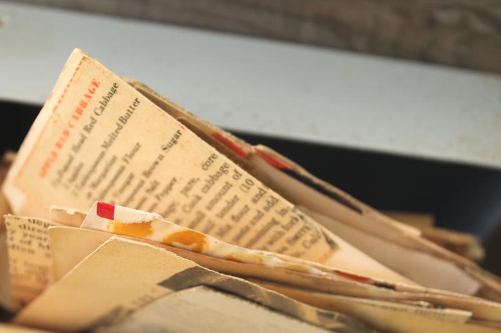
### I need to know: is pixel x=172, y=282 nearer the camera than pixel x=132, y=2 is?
Yes

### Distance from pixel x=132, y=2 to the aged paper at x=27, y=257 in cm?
10.2 cm

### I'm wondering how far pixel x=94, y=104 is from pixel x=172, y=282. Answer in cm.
5.5 cm

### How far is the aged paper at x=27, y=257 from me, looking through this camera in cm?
21.9 cm

